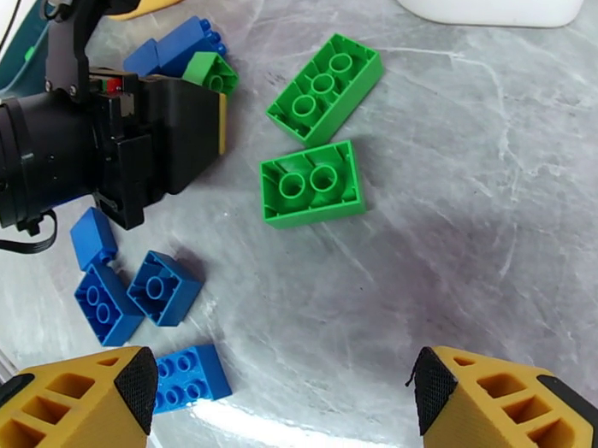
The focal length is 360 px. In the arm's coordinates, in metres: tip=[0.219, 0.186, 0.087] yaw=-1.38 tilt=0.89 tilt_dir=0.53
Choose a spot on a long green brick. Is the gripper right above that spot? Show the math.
Long green brick: pixel (319, 100)
Spot straight below the gripper: (350, 345)
Gap right in the picture ≈ -0.005 m
Gap up in the picture ≈ 0.125 m
Picture right, in the arm's axes = (cos(yaw), sin(yaw)) = (cos(-1.38), sin(-1.38)) = (0.190, -0.982)
Picture up, in the arm's axes = (-sin(yaw), cos(yaw)) = (0.982, 0.190)
Move = gap right × picture right + gap up × picture up = -0.005 × (0.190, -0.982) + 0.125 × (0.982, 0.190) = (0.122, 0.029) m
Target = tip + move = (0.219, 0.186) + (0.122, 0.029) = (0.341, 0.215) m
Length of the move = √(0.122² + 0.029²) = 0.125 m
Lined up (within 0.02 m)? 0.125 ≥ 0.02, so no
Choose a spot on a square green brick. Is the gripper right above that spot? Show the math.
Square green brick: pixel (210, 71)
Spot straight below the gripper: (350, 345)
Gap right in the picture ≈ -0.073 m
Gap up in the picture ≈ 0.161 m
Picture right, in the arm's axes = (cos(yaw), sin(yaw)) = (cos(-1.38), sin(-1.38)) = (0.190, -0.982)
Picture up, in the arm's axes = (-sin(yaw), cos(yaw)) = (0.982, 0.190)
Move = gap right × picture right + gap up × picture up = -0.073 × (0.190, -0.982) + 0.161 × (0.982, 0.190) = (0.144, 0.102) m
Target = tip + move = (0.219, 0.186) + (0.144, 0.102) = (0.363, 0.288) m
Length of the move = √(0.144² + 0.102²) = 0.176 m
Lined up (within 0.02 m)? 0.176 ≥ 0.02, so no
